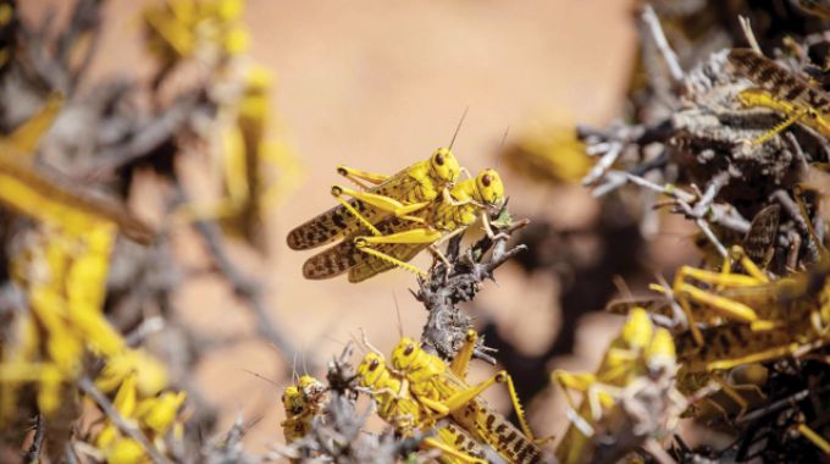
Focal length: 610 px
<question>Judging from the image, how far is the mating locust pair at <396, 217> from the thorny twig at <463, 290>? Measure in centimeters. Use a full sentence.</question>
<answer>Between the mating locust pair at <396, 217> and the thorny twig at <463, 290>, the distance is 4.6 cm.</answer>
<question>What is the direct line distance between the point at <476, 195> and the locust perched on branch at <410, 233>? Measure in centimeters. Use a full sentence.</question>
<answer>Between the point at <476, 195> and the locust perched on branch at <410, 233>, the distance is 2.4 cm.</answer>
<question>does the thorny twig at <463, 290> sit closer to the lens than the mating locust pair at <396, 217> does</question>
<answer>Yes.</answer>
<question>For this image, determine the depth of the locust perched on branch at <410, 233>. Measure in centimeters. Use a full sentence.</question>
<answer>The camera is separated from the locust perched on branch at <410, 233> by 18.6 cm.</answer>
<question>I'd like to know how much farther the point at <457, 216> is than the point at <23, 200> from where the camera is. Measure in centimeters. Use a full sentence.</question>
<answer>Along the optical axis, the point at <457, 216> is offset behind the point at <23, 200> by 3.0 cm.</answer>
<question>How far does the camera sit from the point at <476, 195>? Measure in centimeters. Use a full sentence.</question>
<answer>The depth of the point at <476, 195> is 17.5 cm.</answer>
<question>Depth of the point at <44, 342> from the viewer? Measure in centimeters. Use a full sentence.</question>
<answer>The estimated depth of the point at <44, 342> from the camera is 18.1 cm.</answer>
